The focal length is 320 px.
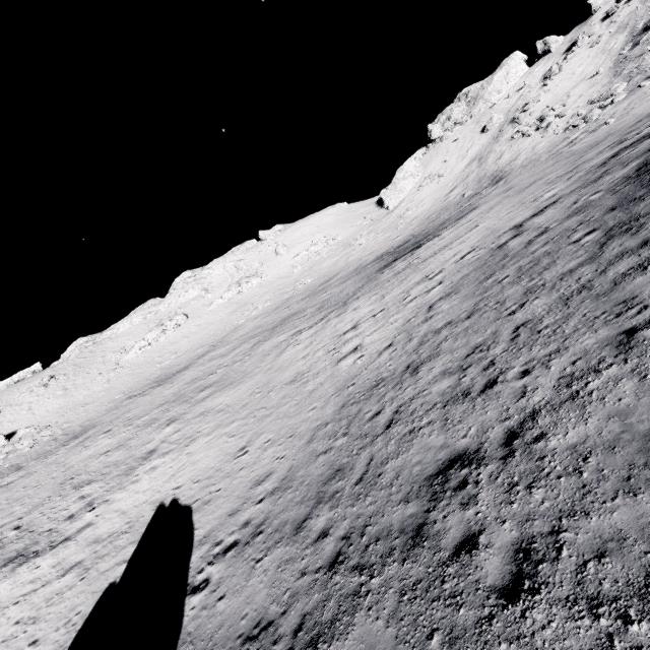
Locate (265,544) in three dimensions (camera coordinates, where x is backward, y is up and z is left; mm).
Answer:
(-9828, -6649, 1797)

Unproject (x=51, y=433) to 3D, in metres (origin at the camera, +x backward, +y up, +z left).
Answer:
(-38.22, -12.72, 32.19)

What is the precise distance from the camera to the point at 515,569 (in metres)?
5.03

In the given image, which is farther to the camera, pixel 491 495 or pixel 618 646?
pixel 491 495

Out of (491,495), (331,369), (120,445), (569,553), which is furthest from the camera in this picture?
(120,445)

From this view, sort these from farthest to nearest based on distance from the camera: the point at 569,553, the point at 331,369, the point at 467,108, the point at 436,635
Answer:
the point at 467,108 → the point at 331,369 → the point at 436,635 → the point at 569,553

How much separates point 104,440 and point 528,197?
1470 inches

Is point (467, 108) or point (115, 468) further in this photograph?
point (467, 108)

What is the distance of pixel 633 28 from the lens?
38.2m

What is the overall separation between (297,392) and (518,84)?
6467 cm

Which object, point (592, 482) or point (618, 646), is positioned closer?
point (618, 646)

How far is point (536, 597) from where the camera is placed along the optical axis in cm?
457

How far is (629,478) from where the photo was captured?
495 cm

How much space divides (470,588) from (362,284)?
25.0m

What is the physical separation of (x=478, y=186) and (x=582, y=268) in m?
40.0

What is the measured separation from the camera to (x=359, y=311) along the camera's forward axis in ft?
74.4

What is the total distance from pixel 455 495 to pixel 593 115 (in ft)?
150

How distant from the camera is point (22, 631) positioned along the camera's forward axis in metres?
12.8

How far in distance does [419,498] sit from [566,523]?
9.73 ft

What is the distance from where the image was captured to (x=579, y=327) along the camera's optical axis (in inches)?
321

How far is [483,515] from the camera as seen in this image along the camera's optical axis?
6.06 meters

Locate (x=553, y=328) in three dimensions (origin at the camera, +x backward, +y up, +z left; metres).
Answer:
(-8.80, -0.10, -6.18)

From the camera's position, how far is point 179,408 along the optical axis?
26656mm
